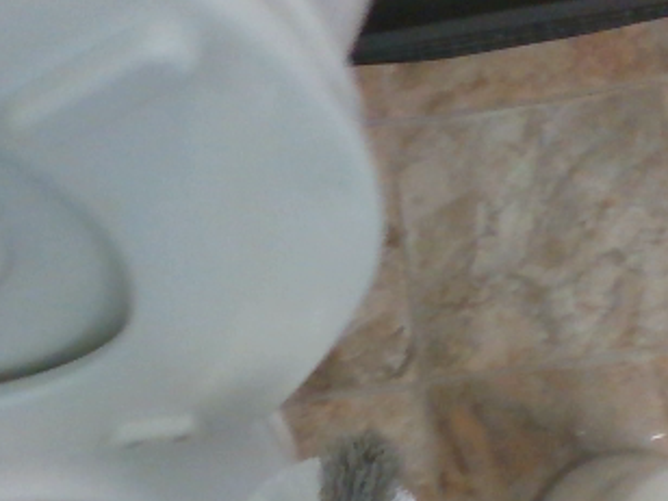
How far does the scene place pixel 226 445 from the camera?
57.9cm

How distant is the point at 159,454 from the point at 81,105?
0.29m

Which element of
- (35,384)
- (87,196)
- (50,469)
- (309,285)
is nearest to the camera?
(87,196)

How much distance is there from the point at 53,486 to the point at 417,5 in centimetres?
54.2

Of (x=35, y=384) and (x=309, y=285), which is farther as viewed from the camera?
(x=35, y=384)

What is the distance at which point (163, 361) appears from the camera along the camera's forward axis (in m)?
0.46

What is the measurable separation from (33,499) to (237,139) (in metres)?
0.30

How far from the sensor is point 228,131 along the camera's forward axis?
1.094 ft

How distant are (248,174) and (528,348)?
0.64 m

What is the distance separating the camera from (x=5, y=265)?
1.302 feet

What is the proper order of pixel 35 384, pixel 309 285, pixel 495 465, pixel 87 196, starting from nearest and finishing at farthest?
pixel 87 196 < pixel 309 285 < pixel 35 384 < pixel 495 465

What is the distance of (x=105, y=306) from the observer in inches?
17.00

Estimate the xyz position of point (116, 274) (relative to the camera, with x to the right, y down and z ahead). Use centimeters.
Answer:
(-6.8, 0.7, 40.9)

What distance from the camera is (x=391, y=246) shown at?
3.239ft

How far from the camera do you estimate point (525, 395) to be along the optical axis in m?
0.95

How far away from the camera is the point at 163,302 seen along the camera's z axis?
0.41 meters

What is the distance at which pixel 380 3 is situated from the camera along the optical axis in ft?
3.26

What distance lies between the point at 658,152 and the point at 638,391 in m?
0.18

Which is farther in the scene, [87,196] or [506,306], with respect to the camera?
[506,306]

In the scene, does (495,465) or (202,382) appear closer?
(202,382)

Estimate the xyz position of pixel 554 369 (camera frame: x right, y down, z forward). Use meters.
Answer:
(0.158, 0.086, 0.959)

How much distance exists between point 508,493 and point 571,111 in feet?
0.95

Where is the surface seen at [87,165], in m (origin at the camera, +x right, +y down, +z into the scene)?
(-0.064, -0.022, 0.337)
